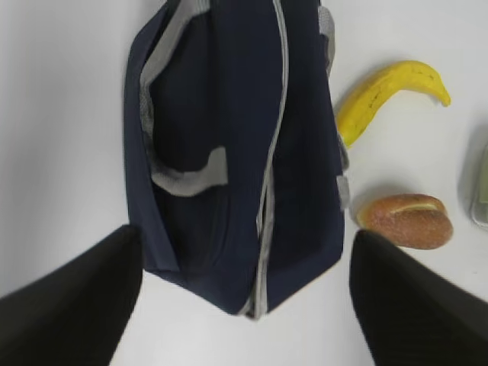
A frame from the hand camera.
> Shifting the gripper to the camera's right: is that moving closer to the banana?
Yes.
> Sorting detections by x ascending, would the banana come before or after an object sitting exactly at the image centre?
After.
